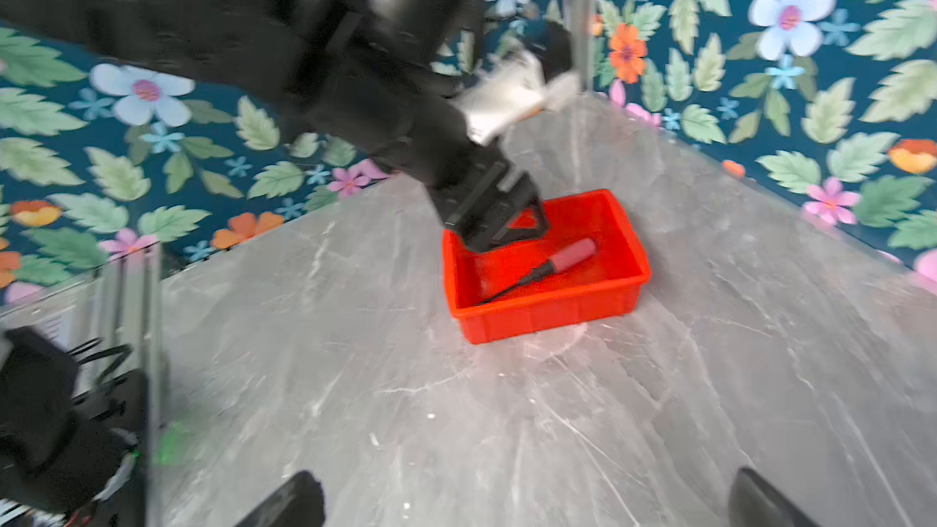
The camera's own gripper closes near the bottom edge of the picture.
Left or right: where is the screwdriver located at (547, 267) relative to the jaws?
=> right
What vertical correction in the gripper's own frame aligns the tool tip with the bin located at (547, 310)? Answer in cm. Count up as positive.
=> -13.4
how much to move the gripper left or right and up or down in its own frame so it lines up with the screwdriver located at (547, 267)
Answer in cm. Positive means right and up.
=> 4.4, -12.8
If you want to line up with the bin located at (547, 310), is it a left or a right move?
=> right
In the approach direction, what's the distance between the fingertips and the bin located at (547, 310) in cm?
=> 28.4
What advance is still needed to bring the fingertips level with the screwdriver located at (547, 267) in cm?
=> 35.7
